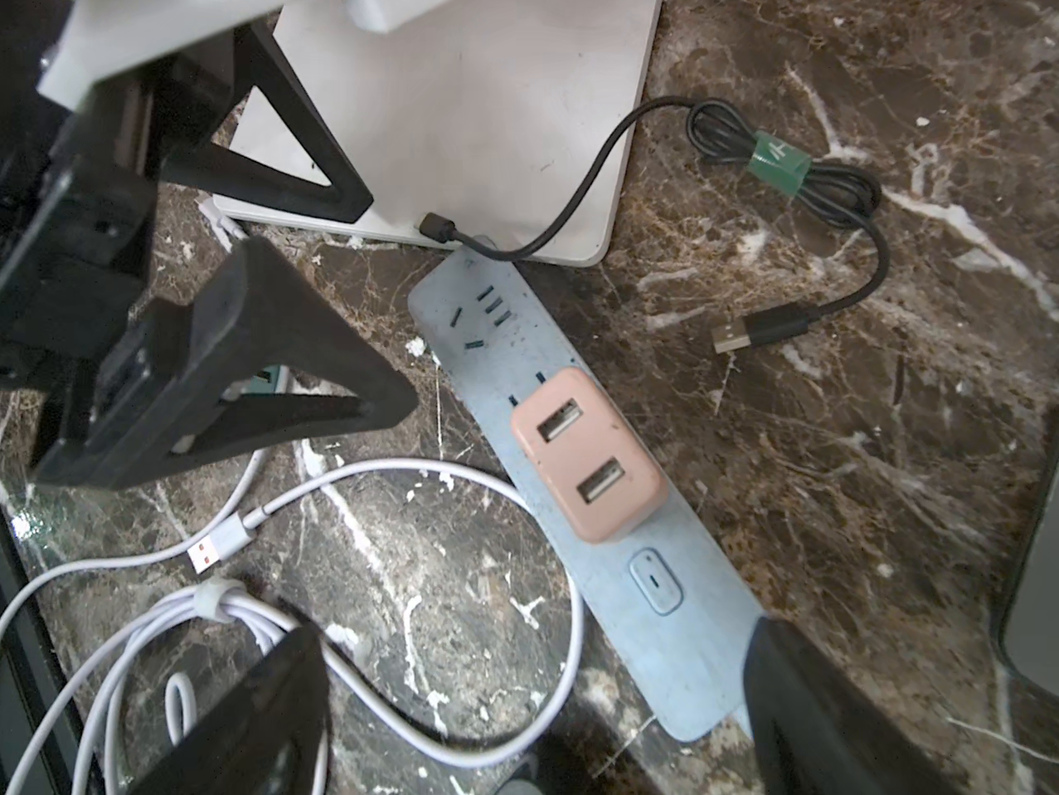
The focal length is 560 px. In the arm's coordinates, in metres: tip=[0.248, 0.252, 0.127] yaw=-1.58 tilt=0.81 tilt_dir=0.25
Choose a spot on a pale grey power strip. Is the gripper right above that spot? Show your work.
Pale grey power strip: pixel (677, 633)
Where the gripper would land: (613, 596)
Error right in the image ≈ 0.019 m
Error up in the image ≈ -0.009 m
Image right, in the arm's axes = (cos(yaw), sin(yaw)) = (cos(-1.58), sin(-1.58)) = (-0.009, -1.000)
Image up, in the arm's axes = (-sin(yaw), cos(yaw)) = (1.000, -0.009)
Move = error right · image right + error up · image up = 0.019 · (-0.009, -1.000) + (-0.009) · (1.000, -0.009) = (-0.009, -0.019) m
Goal = tip + move = (0.248, 0.252) + (-0.009, -0.019) = (0.239, 0.233) m
Distance to move = √((-0.009)² + (-0.019)²) = 0.021 m
Lined up (within 0.02 m)? 0.021 ≥ 0.02, so no
